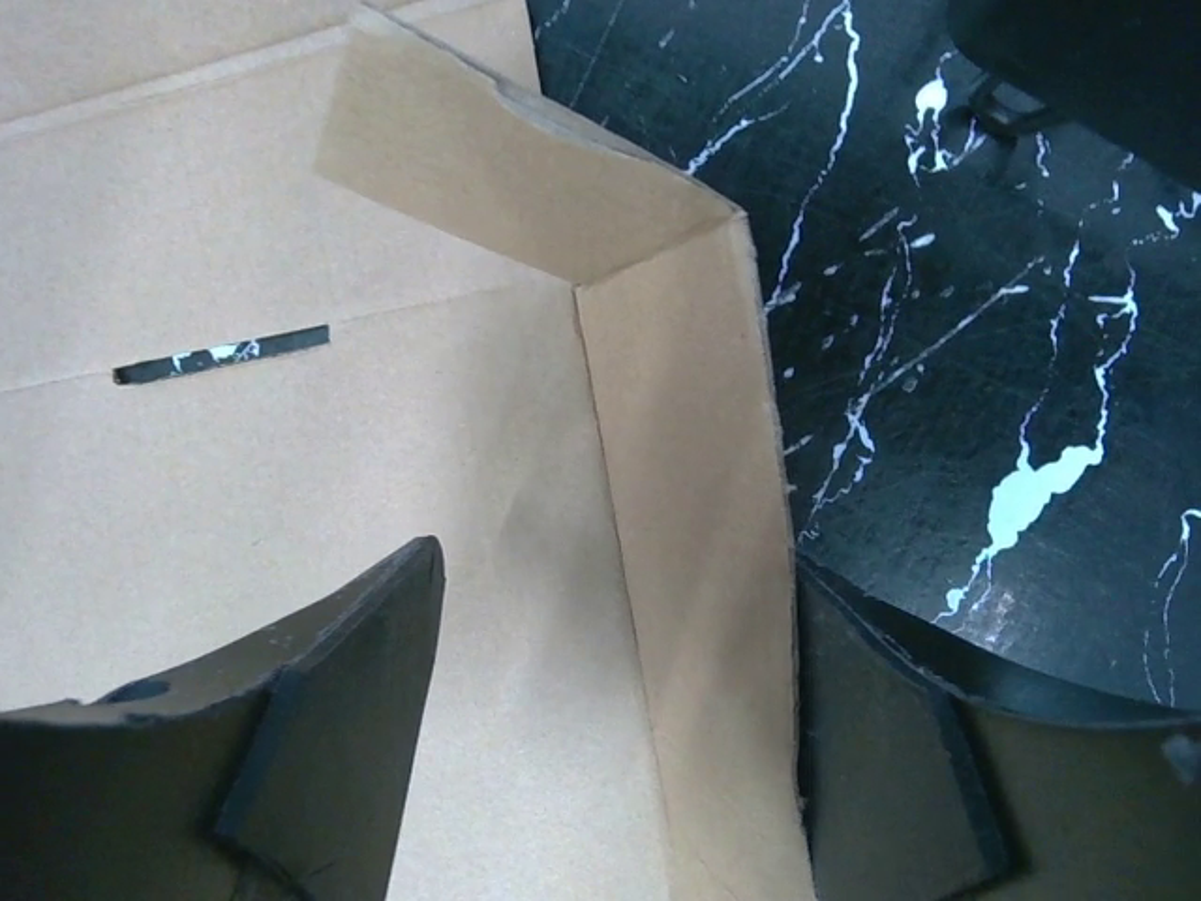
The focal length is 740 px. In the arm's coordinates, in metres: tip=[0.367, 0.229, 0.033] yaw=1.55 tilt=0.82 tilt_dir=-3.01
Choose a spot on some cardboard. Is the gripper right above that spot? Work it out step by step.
Cardboard: pixel (535, 389)
Going straight down, the gripper lands at: (614, 537)
Offset right in the picture ≈ -0.018 m
Offset up in the picture ≈ 0.034 m
Picture right, in the arm's axes = (cos(yaw), sin(yaw)) = (cos(1.55), sin(1.55)) = (0.021, 1.000)
Picture up, in the arm's axes = (-sin(yaw), cos(yaw)) = (-1.000, 0.021)
Move = offset right · picture right + offset up · picture up = -0.018 · (0.021, 1.000) + 0.034 · (-1.000, 0.021) = (-0.034, -0.017) m
Goal = tip + move = (0.367, 0.229) + (-0.034, -0.017) = (0.333, 0.212) m
Distance to move = √((-0.034)² + (-0.017)²) = 0.038 m
Lined up (within 0.02 m)? 0.038 ≥ 0.02, so no
